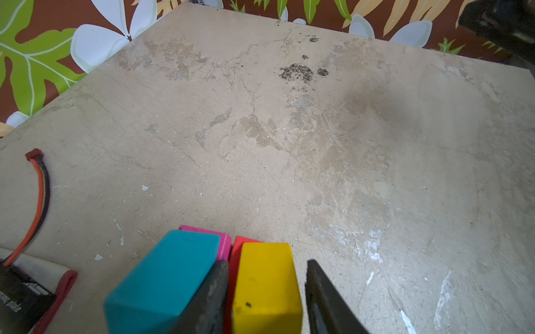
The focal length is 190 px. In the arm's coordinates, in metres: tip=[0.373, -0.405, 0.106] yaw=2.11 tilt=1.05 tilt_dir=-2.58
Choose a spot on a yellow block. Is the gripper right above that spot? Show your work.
Yellow block: at (265, 277)
Spot straight below the gripper: (264, 273)
Offset right in the image ≈ 0.001 m
Offset up in the image ≈ -0.003 m
Image right, in the arm's axes = (cos(yaw), sin(yaw)) = (cos(2.11), sin(2.11)) = (-0.513, 0.858)
Image up, in the arm's axes = (-sin(yaw), cos(yaw)) = (-0.858, -0.513)
Move = offset right × image right + offset up × image up = 0.001 × (-0.513, 0.858) + (-0.003) × (-0.858, -0.513) = (0.002, 0.002) m
Goal = tip + move = (0.373, -0.405) + (0.002, 0.002) = (0.375, -0.403) m
Distance to move = √(0.002² + 0.002²) = 0.003 m
Lined up (within 0.02 m)? 0.003 < 0.02, so yes
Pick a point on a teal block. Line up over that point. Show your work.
Teal block: at (168, 275)
Spot straight below the gripper: (264, 273)
Offset right in the image ≈ -0.040 m
Offset up in the image ≈ -0.002 m
Image right, in the arm's axes = (cos(yaw), sin(yaw)) = (cos(2.11), sin(2.11)) = (-0.513, 0.858)
Image up, in the arm's axes = (-sin(yaw), cos(yaw)) = (-0.858, -0.513)
Move = offset right × image right + offset up × image up = -0.040 × (-0.513, 0.858) + (-0.002) × (-0.858, -0.513) = (0.022, -0.033) m
Goal = tip + move = (0.373, -0.405) + (0.022, -0.033) = (0.395, -0.438) m
Distance to move = √(0.022² + (-0.033)²) = 0.040 m
Lined up already (within 0.02 m)? 0.040 ≥ 0.02, so no
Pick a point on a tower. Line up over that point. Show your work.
Tower: at (224, 244)
Spot straight below the gripper: (264, 273)
Offset right in the image ≈ -0.021 m
Offset up in the image ≈ 0.013 m
Image right, in the arm's axes = (cos(yaw), sin(yaw)) = (cos(2.11), sin(2.11)) = (-0.513, 0.858)
Image up, in the arm's axes = (-sin(yaw), cos(yaw)) = (-0.858, -0.513)
Move = offset right × image right + offset up × image up = -0.021 × (-0.513, 0.858) + 0.013 × (-0.858, -0.513) = (0.000, -0.025) m
Goal = tip + move = (0.373, -0.405) + (0.000, -0.025) = (0.373, -0.430) m
Distance to move = √(0.000² + (-0.025)²) = 0.025 m
Lined up already (within 0.02 m)? 0.025 ≥ 0.02, so no
